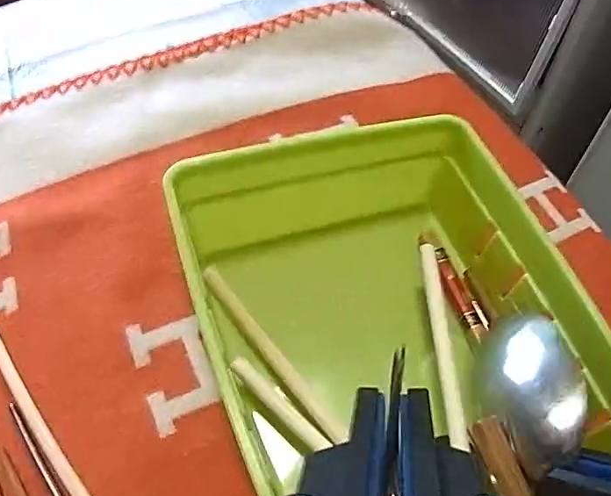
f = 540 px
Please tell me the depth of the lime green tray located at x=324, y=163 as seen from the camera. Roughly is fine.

201mm

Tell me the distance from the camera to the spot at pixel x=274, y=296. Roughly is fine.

204mm

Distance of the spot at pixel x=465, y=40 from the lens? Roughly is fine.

683mm

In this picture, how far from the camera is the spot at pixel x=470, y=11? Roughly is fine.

656mm

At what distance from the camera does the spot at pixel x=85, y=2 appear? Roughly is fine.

339mm

